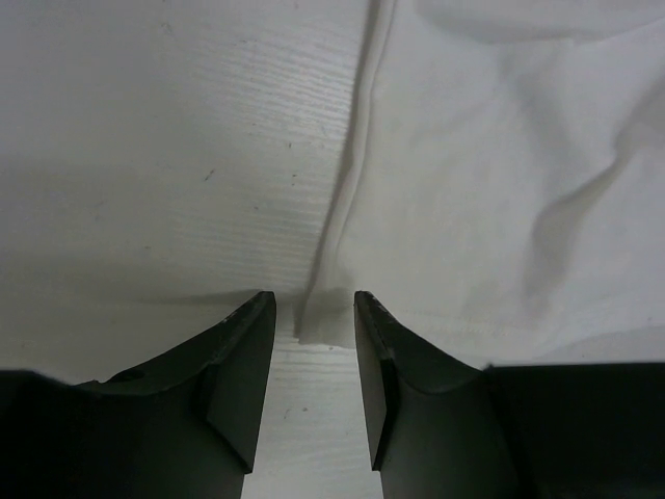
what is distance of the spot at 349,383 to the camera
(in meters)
0.176 meters
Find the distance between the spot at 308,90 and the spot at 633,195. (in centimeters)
18.3 centimeters
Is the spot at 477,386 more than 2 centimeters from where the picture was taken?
yes
